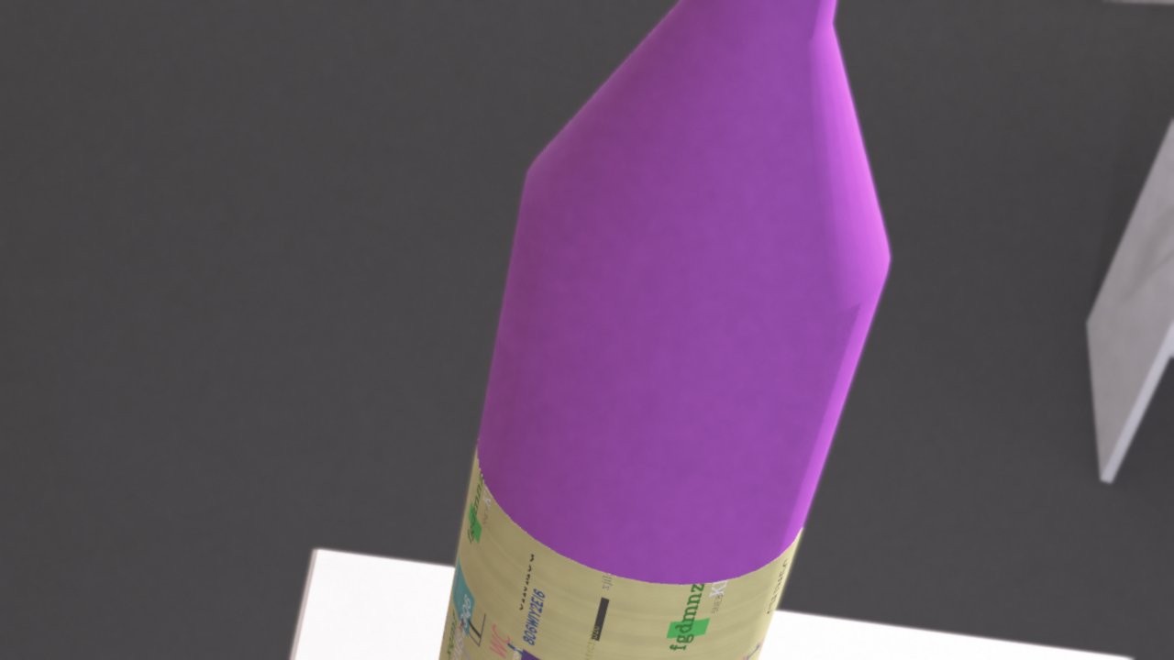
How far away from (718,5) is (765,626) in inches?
6.70

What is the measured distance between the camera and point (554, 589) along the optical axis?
15.65 inches

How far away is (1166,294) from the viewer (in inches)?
81.07

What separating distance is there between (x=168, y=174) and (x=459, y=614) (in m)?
2.025

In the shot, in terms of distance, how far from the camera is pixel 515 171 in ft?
8.360

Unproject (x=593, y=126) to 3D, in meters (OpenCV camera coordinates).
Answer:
(0.002, -0.046, 0.362)

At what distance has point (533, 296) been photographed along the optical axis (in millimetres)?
371

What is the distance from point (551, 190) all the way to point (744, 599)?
0.116m

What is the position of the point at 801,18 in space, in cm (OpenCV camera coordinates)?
(4.5, -6.5, 34.1)

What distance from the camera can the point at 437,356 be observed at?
210.0cm

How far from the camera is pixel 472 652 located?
1.409 ft

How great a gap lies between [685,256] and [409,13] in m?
2.715

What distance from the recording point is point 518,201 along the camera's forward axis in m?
2.473

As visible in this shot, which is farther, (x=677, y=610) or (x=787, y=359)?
(x=677, y=610)

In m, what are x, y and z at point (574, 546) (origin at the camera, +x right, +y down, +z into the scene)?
(-0.003, 0.052, 0.389)

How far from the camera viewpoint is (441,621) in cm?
58.5

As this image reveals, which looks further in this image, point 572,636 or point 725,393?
point 572,636

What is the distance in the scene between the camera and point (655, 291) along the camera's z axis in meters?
0.347

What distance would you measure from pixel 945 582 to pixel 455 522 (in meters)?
0.579
